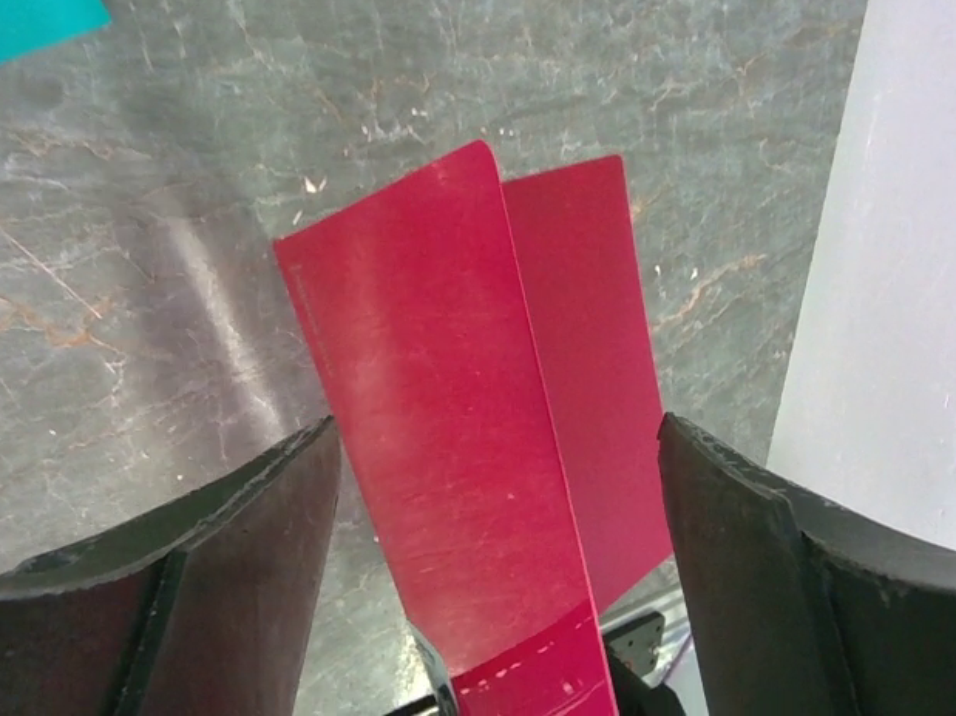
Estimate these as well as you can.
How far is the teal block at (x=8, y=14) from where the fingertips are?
242 millimeters.
